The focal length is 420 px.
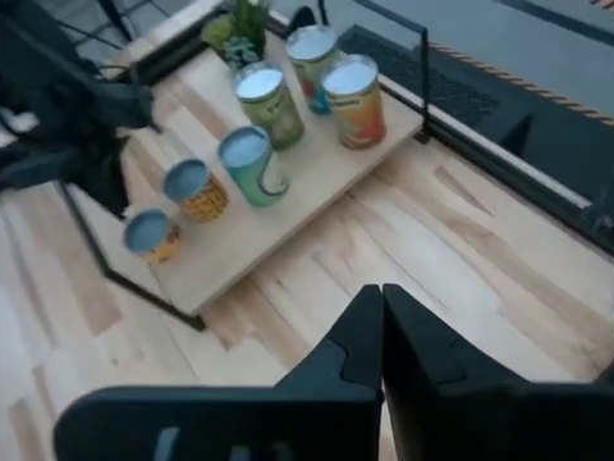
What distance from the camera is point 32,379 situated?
0.571 metres

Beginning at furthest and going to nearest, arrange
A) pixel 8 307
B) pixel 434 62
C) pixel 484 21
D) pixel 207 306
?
pixel 484 21 > pixel 434 62 > pixel 8 307 > pixel 207 306

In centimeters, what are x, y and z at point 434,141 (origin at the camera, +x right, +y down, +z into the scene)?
(18.4, -12.8, 58.9)

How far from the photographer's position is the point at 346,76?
0.491 metres

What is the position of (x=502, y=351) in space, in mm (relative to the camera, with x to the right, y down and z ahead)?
(208, 129, 426)

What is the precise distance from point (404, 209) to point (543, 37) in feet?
5.820

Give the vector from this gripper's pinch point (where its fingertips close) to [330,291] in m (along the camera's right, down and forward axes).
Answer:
(0.011, 0.056, 0.409)

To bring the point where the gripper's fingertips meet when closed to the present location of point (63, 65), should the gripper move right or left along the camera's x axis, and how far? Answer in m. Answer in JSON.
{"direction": "left", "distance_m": 0.230}

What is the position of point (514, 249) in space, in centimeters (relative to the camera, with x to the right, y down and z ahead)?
(24.8, 2.2, 47.8)

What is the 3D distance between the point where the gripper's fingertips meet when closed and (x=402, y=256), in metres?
0.418

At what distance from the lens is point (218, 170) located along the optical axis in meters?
0.614

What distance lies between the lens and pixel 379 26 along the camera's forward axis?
2.085 m

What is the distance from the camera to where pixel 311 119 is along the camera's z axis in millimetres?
611

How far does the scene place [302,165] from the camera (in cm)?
57.2

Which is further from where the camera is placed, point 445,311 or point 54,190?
point 54,190

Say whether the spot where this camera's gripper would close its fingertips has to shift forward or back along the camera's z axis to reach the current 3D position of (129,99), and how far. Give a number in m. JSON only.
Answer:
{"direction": "forward", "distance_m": 0.312}

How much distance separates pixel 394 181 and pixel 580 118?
136.2 cm

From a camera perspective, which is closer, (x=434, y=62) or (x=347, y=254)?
(x=347, y=254)

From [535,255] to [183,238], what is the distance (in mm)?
441

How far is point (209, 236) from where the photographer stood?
1.820 feet

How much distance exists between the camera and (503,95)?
0.946 metres

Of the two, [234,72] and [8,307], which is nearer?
[8,307]

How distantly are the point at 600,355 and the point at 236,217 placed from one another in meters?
0.448

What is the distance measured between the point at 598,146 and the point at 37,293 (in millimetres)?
1703

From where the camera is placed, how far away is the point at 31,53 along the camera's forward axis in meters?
0.354

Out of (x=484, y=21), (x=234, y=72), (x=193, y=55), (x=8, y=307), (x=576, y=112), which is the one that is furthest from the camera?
(x=484, y=21)

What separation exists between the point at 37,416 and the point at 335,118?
1.738ft
